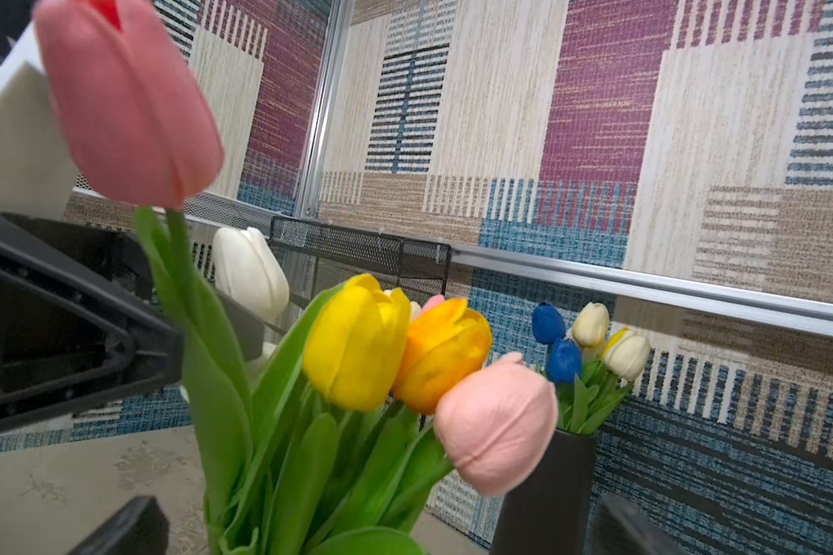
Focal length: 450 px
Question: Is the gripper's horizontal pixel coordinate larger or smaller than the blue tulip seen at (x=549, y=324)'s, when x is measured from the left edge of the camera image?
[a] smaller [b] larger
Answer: [a]

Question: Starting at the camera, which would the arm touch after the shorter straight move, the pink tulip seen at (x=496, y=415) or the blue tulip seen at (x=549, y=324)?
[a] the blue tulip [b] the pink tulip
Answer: [b]

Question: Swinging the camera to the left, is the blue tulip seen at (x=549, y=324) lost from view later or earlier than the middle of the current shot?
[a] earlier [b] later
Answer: [a]

